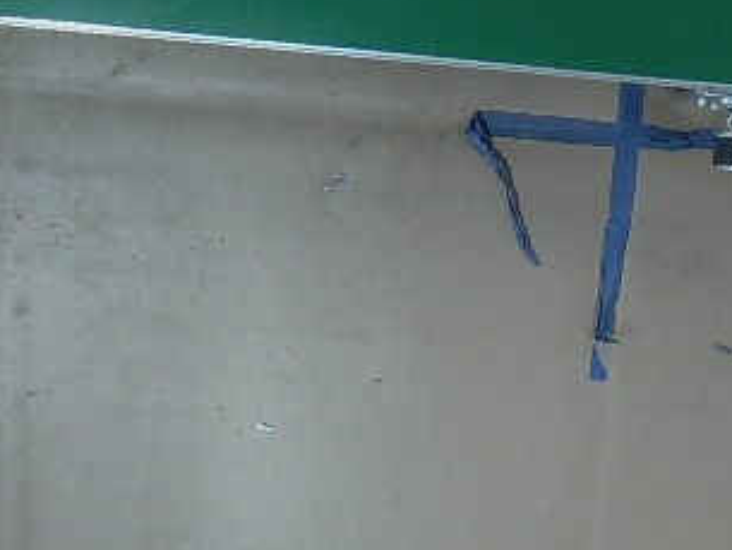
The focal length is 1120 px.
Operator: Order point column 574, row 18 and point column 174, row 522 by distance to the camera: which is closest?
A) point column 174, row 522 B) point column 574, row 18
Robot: B
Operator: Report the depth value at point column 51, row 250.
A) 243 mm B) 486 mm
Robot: B
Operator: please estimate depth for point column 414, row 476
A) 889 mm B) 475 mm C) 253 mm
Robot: B
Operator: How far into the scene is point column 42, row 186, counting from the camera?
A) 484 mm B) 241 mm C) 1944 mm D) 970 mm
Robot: A
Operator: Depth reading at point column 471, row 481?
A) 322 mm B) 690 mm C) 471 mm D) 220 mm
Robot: C
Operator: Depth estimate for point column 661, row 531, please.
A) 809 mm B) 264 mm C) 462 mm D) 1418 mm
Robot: C
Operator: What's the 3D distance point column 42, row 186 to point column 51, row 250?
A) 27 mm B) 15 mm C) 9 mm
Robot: A
